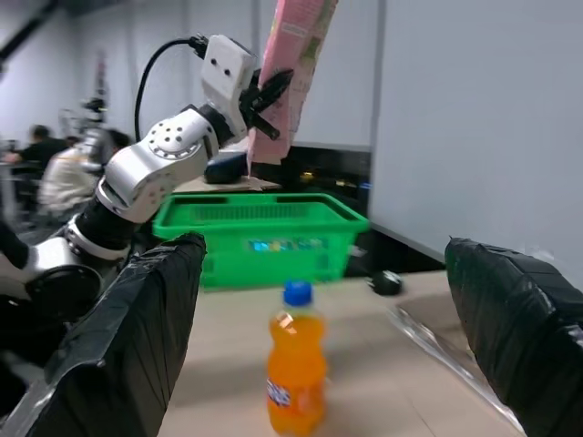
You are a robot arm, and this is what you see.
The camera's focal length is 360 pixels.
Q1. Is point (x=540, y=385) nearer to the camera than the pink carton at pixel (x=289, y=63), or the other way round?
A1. Point (x=540, y=385).

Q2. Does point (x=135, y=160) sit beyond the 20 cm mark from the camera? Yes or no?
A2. Yes.

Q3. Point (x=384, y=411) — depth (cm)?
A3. ~37.6 cm.

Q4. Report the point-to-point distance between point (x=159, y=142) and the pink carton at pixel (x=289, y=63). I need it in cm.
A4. ~17.0 cm.

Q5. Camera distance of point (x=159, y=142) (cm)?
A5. ~35.1 cm.

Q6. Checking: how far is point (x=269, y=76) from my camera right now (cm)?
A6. ~40.1 cm.

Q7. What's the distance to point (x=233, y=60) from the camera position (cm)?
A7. ~34.8 cm.

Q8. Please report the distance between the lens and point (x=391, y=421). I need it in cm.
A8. ~36.5 cm.

